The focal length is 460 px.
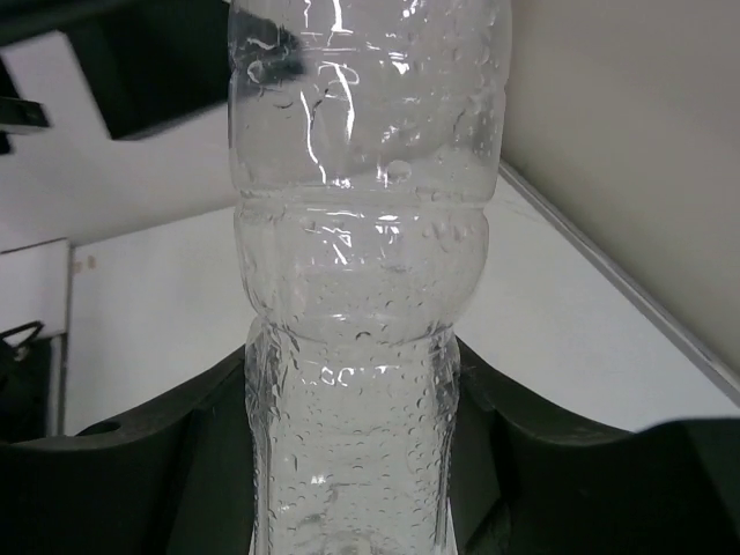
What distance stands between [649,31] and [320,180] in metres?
0.624

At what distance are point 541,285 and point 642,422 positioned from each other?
0.211 metres

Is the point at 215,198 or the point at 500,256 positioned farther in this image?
the point at 215,198

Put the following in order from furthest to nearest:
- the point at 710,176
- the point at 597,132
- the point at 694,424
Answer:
the point at 597,132
the point at 710,176
the point at 694,424

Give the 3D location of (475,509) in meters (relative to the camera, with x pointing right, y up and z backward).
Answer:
(0.021, -0.046, -0.092)

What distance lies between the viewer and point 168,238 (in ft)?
2.337

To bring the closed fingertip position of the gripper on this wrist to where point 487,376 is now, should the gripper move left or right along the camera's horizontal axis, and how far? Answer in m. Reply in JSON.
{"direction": "right", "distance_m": 0.031}

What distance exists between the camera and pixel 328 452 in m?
0.097

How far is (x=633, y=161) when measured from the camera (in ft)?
1.978

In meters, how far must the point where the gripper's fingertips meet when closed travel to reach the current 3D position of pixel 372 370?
0.056

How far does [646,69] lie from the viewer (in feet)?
1.799

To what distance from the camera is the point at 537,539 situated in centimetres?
6.4

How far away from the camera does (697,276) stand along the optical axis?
561mm

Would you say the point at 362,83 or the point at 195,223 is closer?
the point at 362,83

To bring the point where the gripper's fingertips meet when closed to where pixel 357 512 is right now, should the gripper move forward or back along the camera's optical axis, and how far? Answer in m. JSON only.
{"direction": "back", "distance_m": 0.049}

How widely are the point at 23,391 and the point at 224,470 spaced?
53.3 centimetres

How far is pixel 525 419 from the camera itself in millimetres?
76

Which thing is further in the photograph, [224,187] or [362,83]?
[224,187]

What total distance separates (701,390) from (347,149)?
594 mm

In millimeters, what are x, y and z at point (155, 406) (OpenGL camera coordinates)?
(-41, -24, -87)

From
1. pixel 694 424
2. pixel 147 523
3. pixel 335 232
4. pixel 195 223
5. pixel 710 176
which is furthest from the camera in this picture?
pixel 195 223

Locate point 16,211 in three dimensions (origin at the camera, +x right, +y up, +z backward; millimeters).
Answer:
(-512, 100, -650)

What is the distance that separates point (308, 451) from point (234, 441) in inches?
0.67

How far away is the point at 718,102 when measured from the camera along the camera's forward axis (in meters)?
0.483

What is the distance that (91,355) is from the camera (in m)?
0.567

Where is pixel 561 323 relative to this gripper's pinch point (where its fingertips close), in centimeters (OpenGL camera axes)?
(24.7, -3.5, -43.4)

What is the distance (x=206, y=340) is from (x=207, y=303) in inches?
2.44
